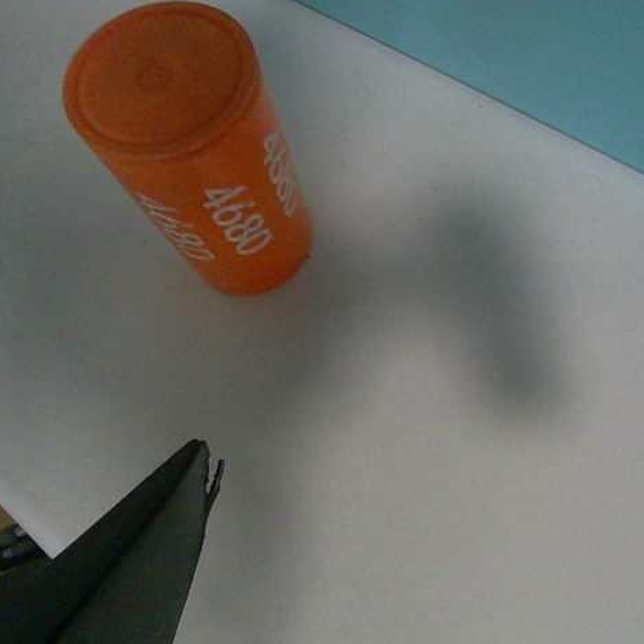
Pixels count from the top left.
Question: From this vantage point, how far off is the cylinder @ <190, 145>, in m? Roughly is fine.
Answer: approx. 0.12 m

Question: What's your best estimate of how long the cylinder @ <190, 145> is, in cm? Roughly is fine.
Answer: approx. 9 cm

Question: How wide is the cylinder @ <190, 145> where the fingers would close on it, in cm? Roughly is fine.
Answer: approx. 4 cm

